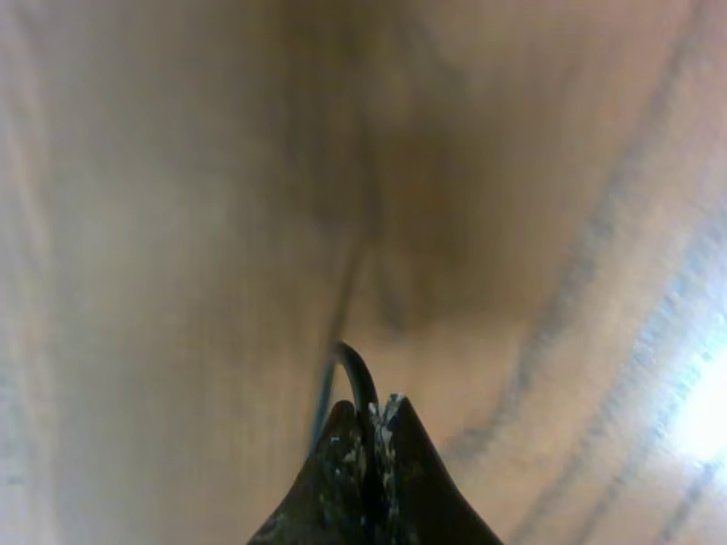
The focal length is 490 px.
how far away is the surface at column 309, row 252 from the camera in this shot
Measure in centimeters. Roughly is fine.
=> Depth: 16 cm.
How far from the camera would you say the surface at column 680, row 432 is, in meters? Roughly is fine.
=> Its depth is about 0.12 m.
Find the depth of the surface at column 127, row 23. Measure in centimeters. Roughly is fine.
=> About 17 cm from the camera.
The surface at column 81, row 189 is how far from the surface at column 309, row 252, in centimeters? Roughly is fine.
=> approx 11 cm
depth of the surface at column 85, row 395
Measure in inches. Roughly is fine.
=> 9 in from the camera.
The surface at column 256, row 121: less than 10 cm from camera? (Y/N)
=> N.
